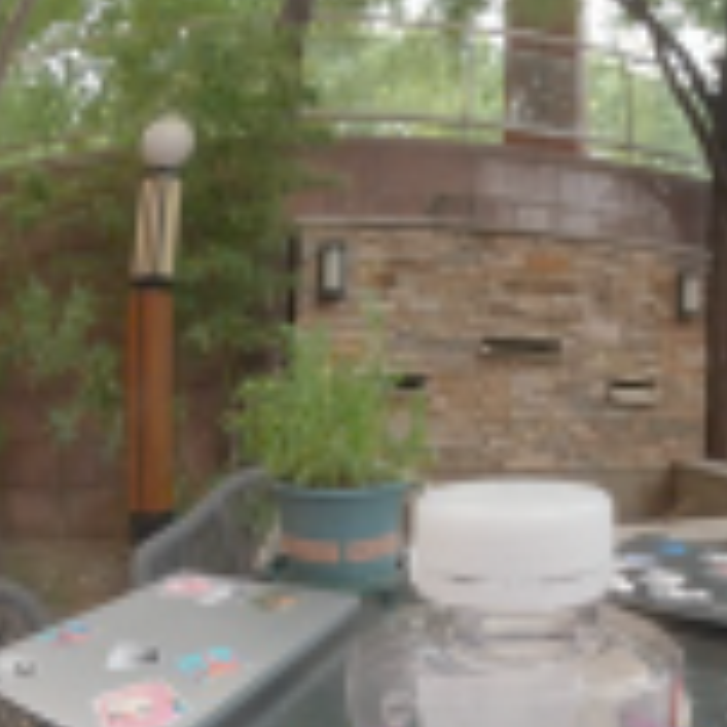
Is the spot at 61,356 in front of the brick wall at 514,298, as seen from the camera?
Yes

Is the spot at 190,341 in front of the spot at 673,255, as seen from the camera?
Yes

The spot at 284,298 is how far from the camera in feet?
~10.8 feet

